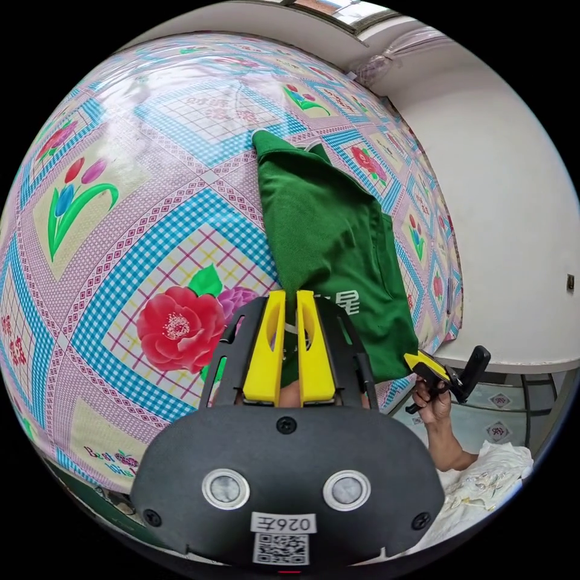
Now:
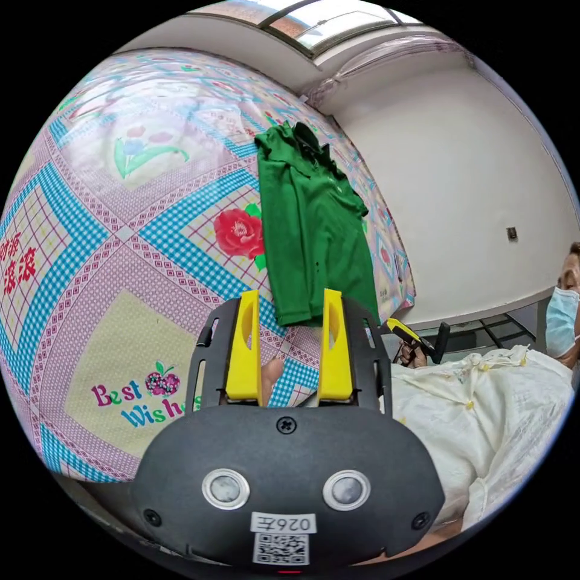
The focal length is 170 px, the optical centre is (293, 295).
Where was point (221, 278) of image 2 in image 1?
[156, 397]
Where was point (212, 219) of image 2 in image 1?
[134, 317]
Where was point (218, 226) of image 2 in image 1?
[142, 327]
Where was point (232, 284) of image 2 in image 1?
[171, 403]
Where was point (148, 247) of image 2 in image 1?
[81, 360]
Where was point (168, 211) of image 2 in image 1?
[87, 310]
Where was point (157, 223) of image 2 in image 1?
[81, 330]
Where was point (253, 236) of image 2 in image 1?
[200, 332]
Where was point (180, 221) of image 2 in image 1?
[100, 325]
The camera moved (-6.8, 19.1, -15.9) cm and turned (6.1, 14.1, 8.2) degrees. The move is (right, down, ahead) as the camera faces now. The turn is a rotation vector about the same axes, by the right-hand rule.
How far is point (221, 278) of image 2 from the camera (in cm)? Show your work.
In image 1: (156, 397)
Lens distortion: too large to triangulate
Depth ≈ 24.6 cm
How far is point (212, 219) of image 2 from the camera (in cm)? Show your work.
In image 1: (134, 317)
Lens distortion: too large to triangulate
Depth ≈ 24.8 cm
